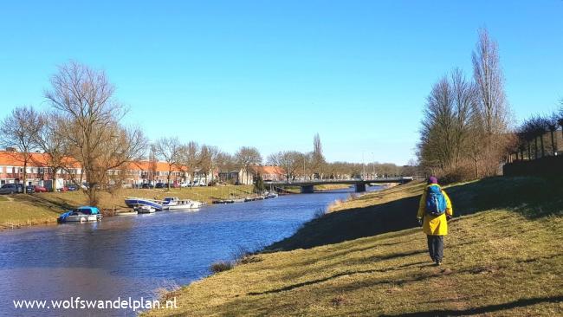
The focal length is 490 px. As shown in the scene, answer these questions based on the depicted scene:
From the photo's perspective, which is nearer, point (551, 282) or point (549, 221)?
point (551, 282)

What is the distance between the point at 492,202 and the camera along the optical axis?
19.7m

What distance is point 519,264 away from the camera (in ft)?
31.3

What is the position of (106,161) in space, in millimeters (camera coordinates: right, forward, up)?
(-22685, 64000, -394)

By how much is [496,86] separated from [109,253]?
1595 inches

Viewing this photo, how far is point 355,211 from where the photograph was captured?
36.4m

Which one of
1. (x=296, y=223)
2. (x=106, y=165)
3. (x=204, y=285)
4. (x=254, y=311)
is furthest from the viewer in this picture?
(x=106, y=165)

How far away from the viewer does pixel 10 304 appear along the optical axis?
17.1 metres

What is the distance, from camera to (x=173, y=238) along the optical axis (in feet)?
120

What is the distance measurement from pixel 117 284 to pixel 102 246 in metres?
14.6

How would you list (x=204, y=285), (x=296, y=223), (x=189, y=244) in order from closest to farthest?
1. (x=204, y=285)
2. (x=189, y=244)
3. (x=296, y=223)

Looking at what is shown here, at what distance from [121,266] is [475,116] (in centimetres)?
4108

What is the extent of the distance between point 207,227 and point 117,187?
25.9 meters

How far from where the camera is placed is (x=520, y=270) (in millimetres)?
9133

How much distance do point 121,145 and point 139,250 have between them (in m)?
38.3

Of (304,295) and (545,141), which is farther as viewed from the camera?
(545,141)

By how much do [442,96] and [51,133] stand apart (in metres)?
53.0

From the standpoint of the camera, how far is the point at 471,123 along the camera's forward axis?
53.3m

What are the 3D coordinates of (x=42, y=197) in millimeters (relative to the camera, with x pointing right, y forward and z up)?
(-31441, 64875, -5078)

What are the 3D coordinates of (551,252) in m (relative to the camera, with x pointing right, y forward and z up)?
(5.49, 10.02, -1.91)

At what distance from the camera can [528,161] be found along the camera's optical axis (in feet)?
101

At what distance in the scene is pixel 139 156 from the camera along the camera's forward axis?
232ft

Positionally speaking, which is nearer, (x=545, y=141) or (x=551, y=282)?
(x=551, y=282)
